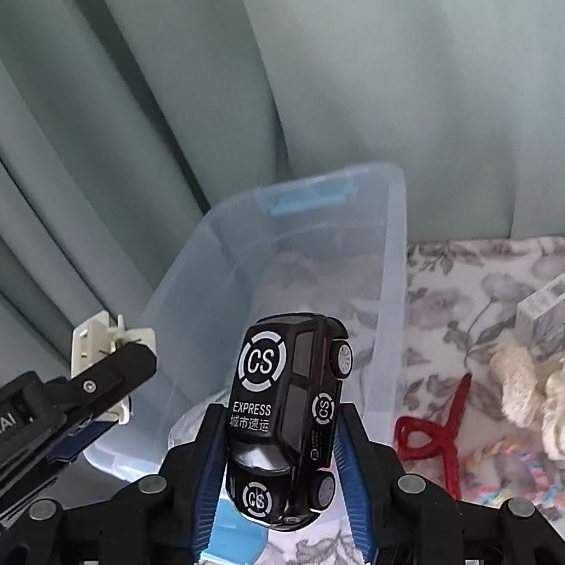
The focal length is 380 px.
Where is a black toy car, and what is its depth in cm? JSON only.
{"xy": [285, 422], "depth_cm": 10.3}
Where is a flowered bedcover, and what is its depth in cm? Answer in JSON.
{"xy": [513, 561], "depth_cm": 4.8}
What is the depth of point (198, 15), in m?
0.29
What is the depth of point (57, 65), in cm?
27.5
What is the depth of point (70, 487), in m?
0.29
